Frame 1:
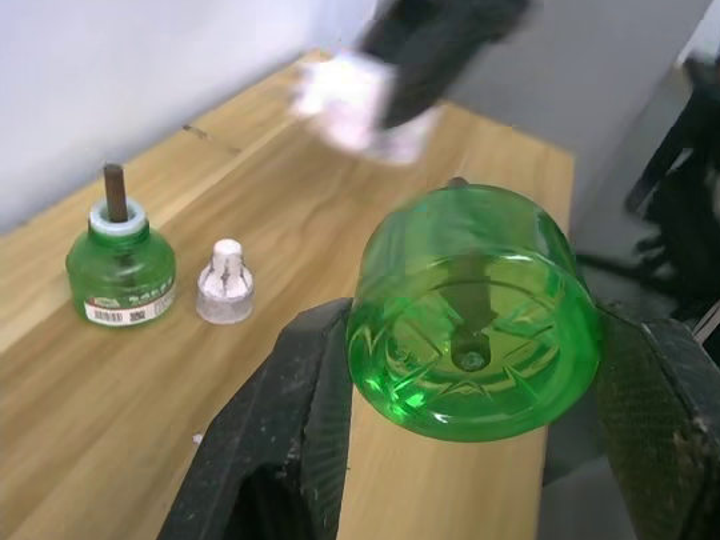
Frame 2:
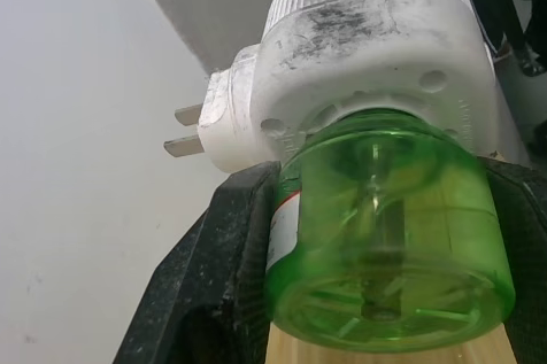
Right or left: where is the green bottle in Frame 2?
right
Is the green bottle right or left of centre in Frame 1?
right
